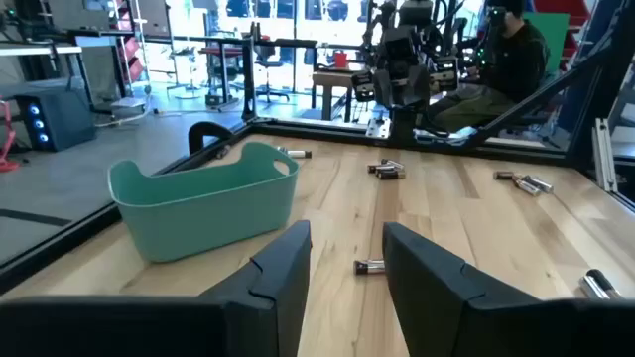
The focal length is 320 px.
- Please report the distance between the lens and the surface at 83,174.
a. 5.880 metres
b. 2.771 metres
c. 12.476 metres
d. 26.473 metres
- b.
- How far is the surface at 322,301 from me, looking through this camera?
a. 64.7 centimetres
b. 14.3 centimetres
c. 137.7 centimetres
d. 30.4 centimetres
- d.
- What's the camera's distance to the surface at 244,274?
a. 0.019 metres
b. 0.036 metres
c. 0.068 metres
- c.
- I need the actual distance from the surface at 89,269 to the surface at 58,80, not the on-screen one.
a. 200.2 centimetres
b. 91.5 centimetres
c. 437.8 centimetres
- c.
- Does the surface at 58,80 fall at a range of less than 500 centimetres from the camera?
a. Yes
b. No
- a.
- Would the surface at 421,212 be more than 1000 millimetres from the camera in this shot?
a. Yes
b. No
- b.
